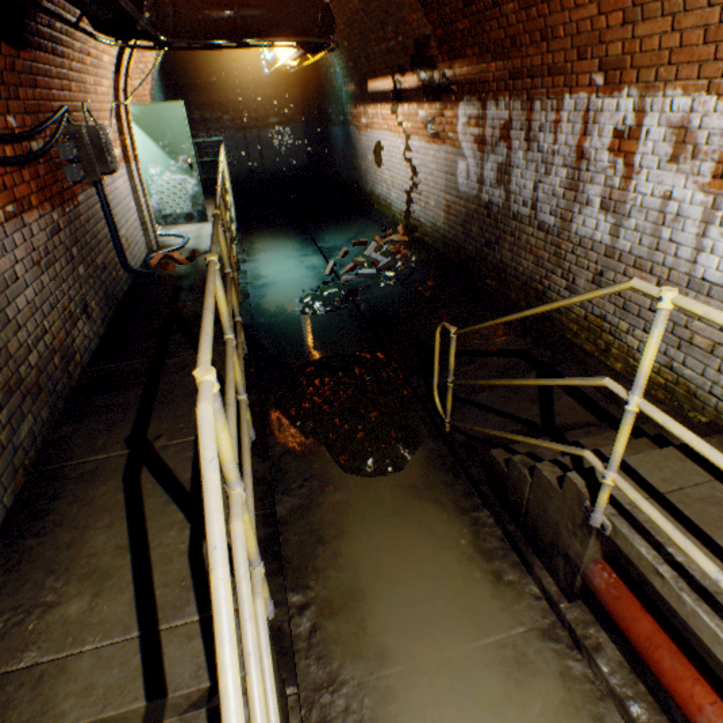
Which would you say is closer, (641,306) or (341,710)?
(341,710)

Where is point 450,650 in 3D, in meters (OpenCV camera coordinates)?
(0.53, 1.74, 2.75)

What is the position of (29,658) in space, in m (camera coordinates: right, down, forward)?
(-1.41, 1.25, 1.84)

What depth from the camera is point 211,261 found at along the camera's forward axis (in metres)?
2.32

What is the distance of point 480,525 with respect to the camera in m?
3.49

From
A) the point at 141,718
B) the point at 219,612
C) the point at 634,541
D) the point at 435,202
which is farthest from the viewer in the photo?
the point at 435,202

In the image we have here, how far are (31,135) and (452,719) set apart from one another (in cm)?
478

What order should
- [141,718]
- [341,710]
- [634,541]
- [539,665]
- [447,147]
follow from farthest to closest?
[447,147] > [539,665] > [341,710] > [634,541] > [141,718]

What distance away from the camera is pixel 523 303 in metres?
5.07

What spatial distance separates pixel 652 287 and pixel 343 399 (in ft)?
10.7

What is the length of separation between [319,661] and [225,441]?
1.98 m

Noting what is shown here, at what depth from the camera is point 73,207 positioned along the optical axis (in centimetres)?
402

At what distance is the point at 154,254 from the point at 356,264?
352 centimetres

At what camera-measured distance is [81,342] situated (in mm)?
3807

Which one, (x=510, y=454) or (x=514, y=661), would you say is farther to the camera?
(x=510, y=454)

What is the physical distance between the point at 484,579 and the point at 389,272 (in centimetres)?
527

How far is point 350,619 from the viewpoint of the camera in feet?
9.57

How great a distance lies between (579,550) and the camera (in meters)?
2.63

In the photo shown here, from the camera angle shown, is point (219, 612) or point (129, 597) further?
point (129, 597)

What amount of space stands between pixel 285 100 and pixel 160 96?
4249 mm

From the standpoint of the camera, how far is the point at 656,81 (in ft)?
9.66

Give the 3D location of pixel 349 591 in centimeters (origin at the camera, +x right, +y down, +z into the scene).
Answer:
(-9, 157, 308)

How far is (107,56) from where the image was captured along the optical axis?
513 centimetres
